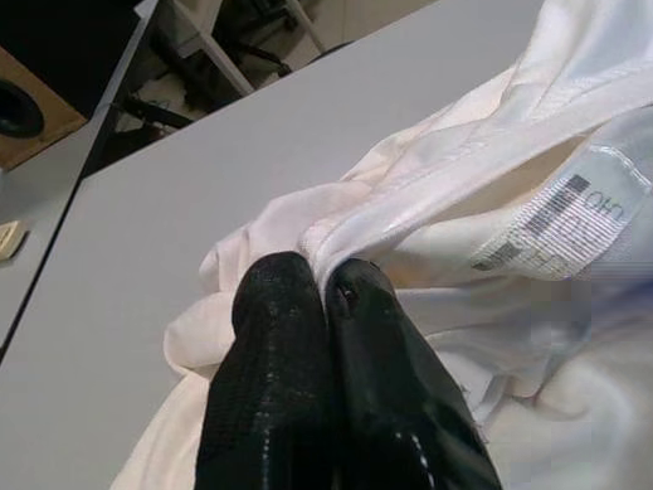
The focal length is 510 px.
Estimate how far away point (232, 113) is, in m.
0.487
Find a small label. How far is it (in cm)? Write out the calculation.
Location: (580, 212)
Opposite edges: (519, 273), (631, 164)
Apparent span = √((631 - 519)² + (273 - 164)²) = 156 px
Physical span ≈ 2.9 cm
Distance from the camera = focal length · physical span / apparent span = 510 · 2.9 / 156 = 9.5 cm
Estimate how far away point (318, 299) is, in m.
0.078
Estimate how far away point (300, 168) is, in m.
0.376
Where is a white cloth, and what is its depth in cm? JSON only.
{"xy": [511, 214], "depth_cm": 9.0}
